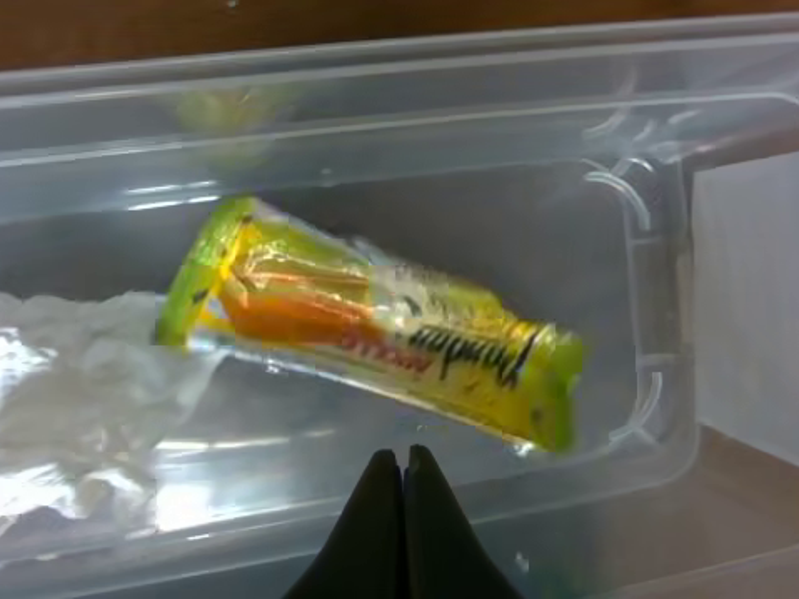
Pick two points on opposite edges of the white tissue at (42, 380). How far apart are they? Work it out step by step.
Actual size ~ 5.7 cm
Opposite edges: (38, 296), (50, 508)
Size in pixels = sqrt((50 - 38)**2 + (508 - 296)**2) = 212 px
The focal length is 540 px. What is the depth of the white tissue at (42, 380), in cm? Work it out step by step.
Distance = focal length * actual size / size in pixels = 540 * 5.7 / 212 = 14.5 cm
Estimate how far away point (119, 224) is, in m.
0.18
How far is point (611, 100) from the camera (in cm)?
19.4
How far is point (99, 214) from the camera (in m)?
0.18
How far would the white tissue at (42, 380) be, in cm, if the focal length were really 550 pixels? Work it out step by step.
Distance = focal length * actual size / size in pixels = 550 * 5.7 / 212 = 14.8 cm
